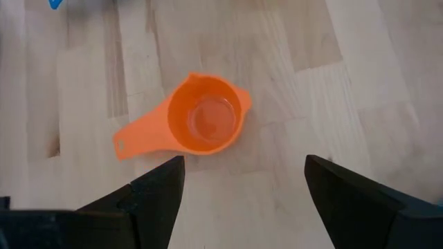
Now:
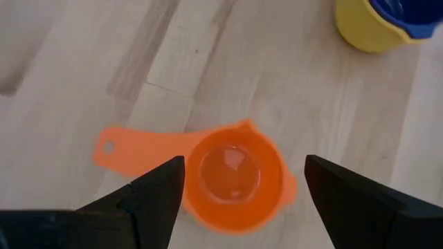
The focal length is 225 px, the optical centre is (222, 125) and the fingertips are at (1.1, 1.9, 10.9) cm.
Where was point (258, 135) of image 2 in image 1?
[203, 77]
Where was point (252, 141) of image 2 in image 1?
[205, 84]
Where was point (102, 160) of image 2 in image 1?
[122, 154]
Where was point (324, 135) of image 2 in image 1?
[268, 54]
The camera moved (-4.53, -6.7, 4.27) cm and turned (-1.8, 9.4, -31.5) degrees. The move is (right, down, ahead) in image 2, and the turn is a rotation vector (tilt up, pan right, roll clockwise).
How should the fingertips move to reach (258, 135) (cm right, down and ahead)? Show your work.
Match in image 1: (203, 77)
Lens distortion: small
Without the rotation = (203, 77) rotated by (1.8, -9.4, 31.5) degrees = (198, 56)
Shift in y = 56 − 135 = -79 px
Pixels from centre = 56 − 125 = -69 px
Depth = (focal length × move down − pixels from centre × move ahead) ÷ shift = (225 × (-6.7) − (-69) × 4.27) ÷ (-79) = (-1507.5 − (-294.63)) ÷ (-79) = -1212.87 ÷ (-79) = 15.4 cm
Right of the camera = (x − centre x) × depth ÷ focal length = (258 − 222) × 15.4 ÷ 225 = 2.5 cm
Down from the camera = (y − centre y) × depth ÷ focal length = (135 − 125) × 15.4 ÷ 225 = 0.7 cm
Offset = (right, down, depth) − fingertips = (2.5, 0.7, 15.4) − (1.1, 1.9, 10.9) = (1.4, -1.2, 4.5) cm
Between the fingers? no
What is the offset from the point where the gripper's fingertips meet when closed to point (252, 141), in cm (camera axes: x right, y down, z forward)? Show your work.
Match in image 1: (205, 84)
Lens distortion: small
Without the rotation = (205, 84) rotated by (1.8, -9.4, 31.5) degrees = (196, 63)
Shift in y = 63 − 141 = -78 px
Pixels from centre = 63 − 125 = -62 px
Depth = (focal length × move down − pixels from centre × move ahead) ÷ shift = (225 × (-6.7) − (-62) × 4.27) ÷ (-78) = (-1507.5 − (-264.74)) ÷ (-78) = -1242.76 ÷ (-78) = 15.9 cm
Right of the camera = (x − centre x) × depth ÷ focal length = (252 − 222) × 15.9 ÷ 225 = 2.1 cm
Down from the camera = (y − centre y) × depth ÷ focal length = (141 − 125) × 15.9 ÷ 225 = 1.1 cm
Offset = (right, down, depth) − fingertips = (2.1, 1.1, 15.9) − (1.1, 1.9, 10.9) = (1.0, -0.8, 5.0) cm
Between the fingers? no
